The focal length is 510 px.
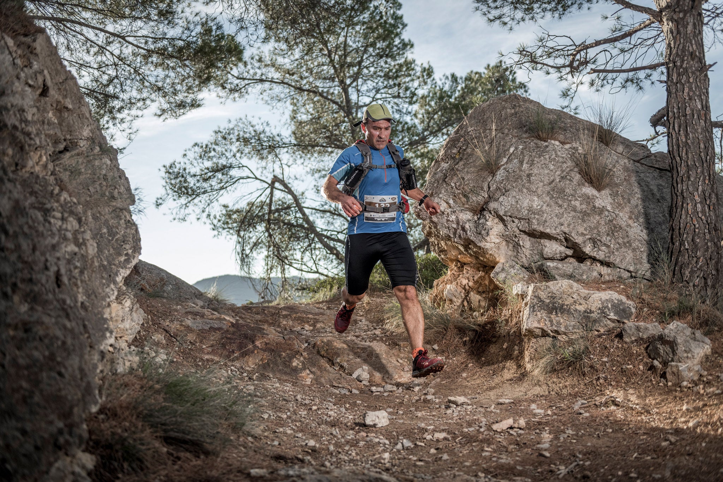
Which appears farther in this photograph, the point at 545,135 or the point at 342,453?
the point at 545,135

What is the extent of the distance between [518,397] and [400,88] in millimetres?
8283

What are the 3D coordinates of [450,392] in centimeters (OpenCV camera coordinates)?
(90, 152, 512)

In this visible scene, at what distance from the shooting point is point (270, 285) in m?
10.3

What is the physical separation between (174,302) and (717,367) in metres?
5.58

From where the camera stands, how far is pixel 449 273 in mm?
7117

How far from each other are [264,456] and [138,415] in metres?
0.78

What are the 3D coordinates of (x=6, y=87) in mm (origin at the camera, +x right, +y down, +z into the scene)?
(-2148, -930, 3094)

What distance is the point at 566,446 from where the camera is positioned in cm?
352

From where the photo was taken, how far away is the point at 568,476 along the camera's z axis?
3.07 metres

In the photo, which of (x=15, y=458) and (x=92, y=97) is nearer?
(x=15, y=458)

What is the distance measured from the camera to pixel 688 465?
9.75ft

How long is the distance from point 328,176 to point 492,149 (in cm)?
254

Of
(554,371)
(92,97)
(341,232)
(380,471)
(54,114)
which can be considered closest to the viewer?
(380,471)

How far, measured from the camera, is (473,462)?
336 cm

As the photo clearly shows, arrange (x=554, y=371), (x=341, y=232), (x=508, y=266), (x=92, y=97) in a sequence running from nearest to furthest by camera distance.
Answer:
(x=554, y=371), (x=508, y=266), (x=92, y=97), (x=341, y=232)

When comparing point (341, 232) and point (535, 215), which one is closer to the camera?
point (535, 215)

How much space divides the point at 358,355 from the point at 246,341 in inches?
51.8

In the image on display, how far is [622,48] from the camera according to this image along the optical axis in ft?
23.0

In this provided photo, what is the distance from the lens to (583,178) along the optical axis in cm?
624

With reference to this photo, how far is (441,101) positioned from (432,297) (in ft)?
19.9

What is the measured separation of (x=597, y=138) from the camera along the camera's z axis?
6695 mm

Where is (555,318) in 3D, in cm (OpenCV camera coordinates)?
(192, 76, 504)
